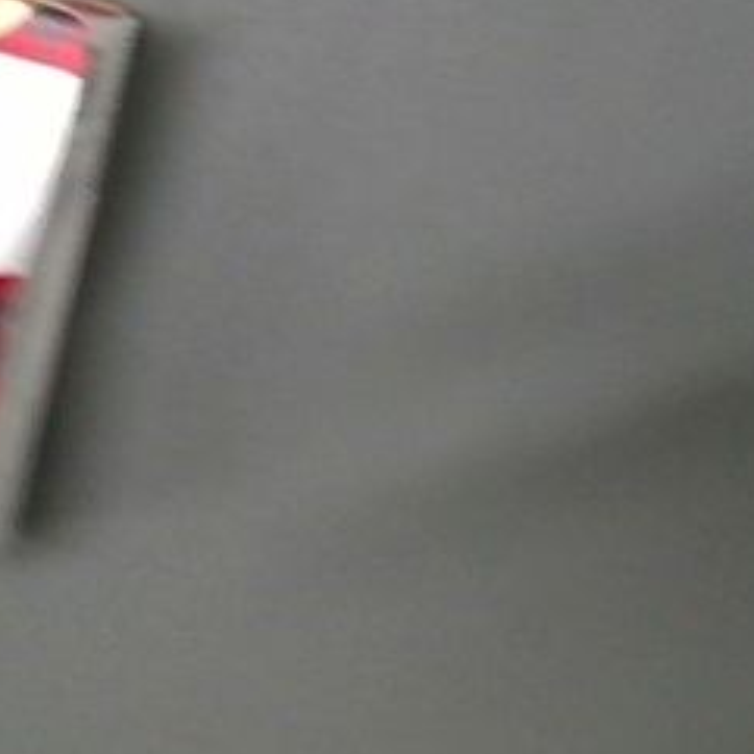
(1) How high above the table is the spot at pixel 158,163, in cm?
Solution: approx. 0.0 cm
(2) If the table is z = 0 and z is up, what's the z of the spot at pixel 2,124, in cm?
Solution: approx. 7.4 cm
